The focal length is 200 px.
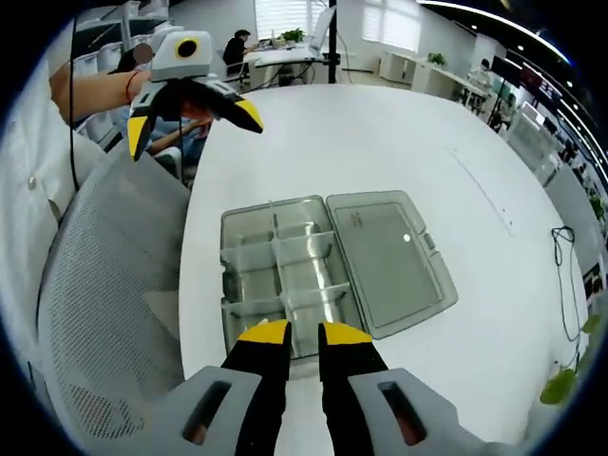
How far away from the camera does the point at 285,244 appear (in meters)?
0.196

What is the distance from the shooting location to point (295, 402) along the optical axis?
14.4cm

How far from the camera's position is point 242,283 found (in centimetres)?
21.4

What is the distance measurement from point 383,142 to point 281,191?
24.5 centimetres

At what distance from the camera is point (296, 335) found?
18.2 centimetres

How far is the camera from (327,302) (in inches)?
7.91

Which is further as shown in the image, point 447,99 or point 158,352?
point 447,99

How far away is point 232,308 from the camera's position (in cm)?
16.0

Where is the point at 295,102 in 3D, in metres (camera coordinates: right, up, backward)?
(-0.025, 0.377, -0.494)

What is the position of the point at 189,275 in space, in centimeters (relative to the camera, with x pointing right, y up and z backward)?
(-14.5, -5.5, -22.0)

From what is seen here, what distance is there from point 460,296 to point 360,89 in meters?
0.717

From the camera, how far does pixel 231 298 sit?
171mm

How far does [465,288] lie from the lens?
7.74 inches

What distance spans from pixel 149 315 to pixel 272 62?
0.825 m

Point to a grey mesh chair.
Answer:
(104,313)

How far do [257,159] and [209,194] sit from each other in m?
0.108

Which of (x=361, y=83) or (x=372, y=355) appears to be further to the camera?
(x=361, y=83)

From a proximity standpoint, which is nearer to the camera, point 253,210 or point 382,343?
point 382,343

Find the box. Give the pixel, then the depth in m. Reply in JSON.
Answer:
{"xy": [225, 286], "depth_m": 0.173}
